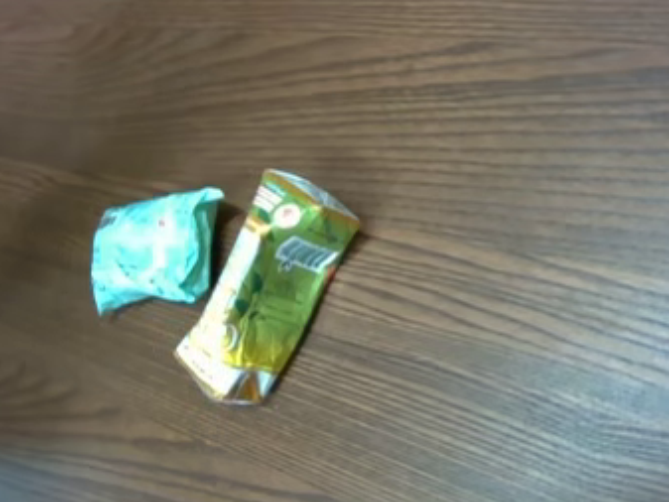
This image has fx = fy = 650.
Need the yellow-green packet's length. Report lengths in centimetres. Answer in a sentence.
I make the yellow-green packet about 13.5 cm.
Could you estimate how far the yellow-green packet is from the camera in centimetres? Tell me briefly.
Maybe 36.6 cm.
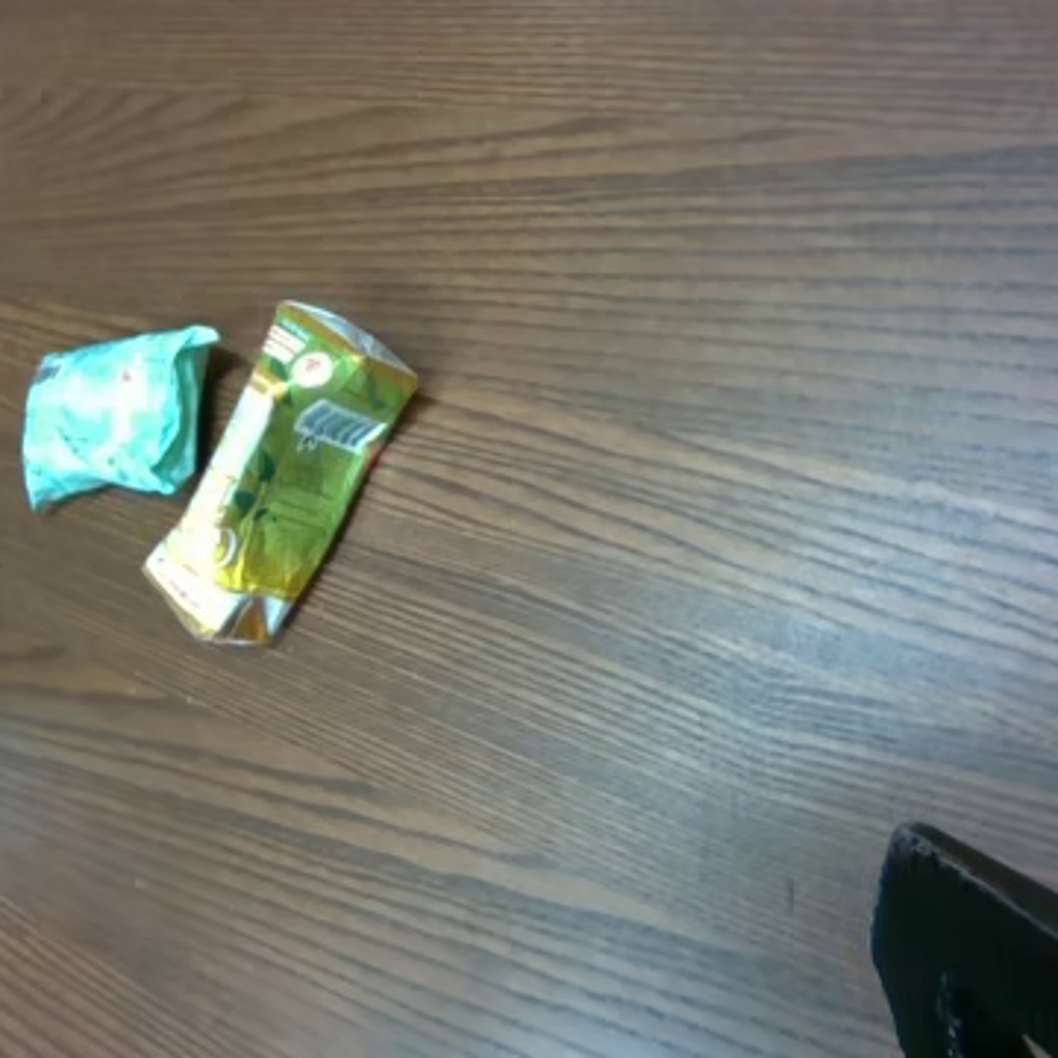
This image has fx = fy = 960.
Could you estimate how far the yellow-green packet is from the camera in centimetres? Tell me briefly.
Maybe 36.8 cm.
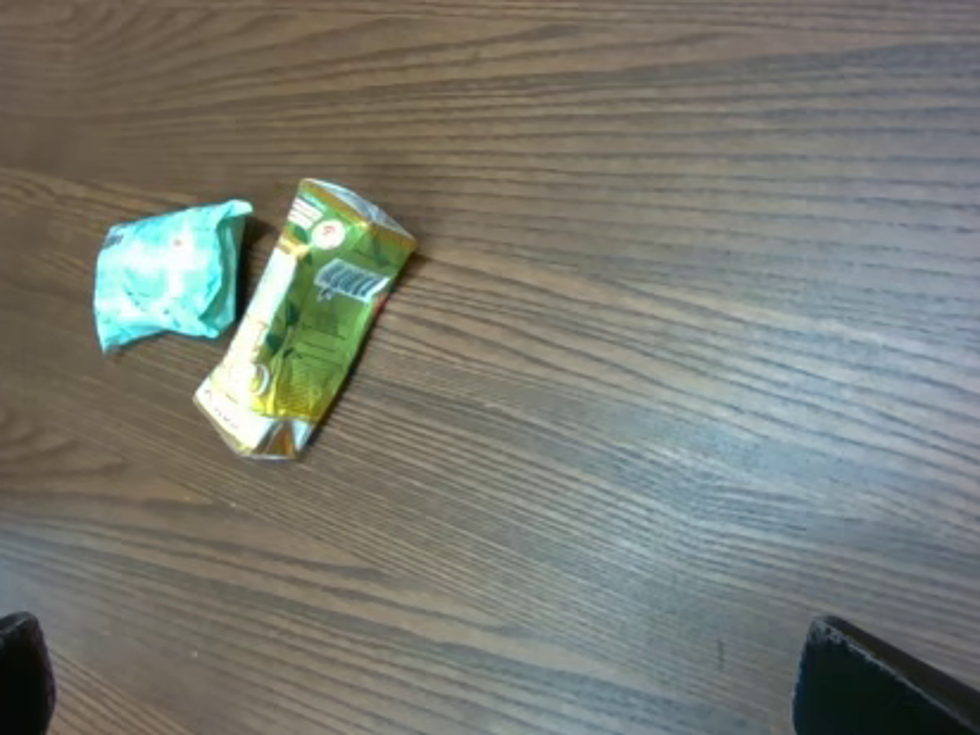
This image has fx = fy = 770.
Could you estimate how far the yellow-green packet is from the camera in centimetres? Tell me briefly.
Maybe 36.7 cm.
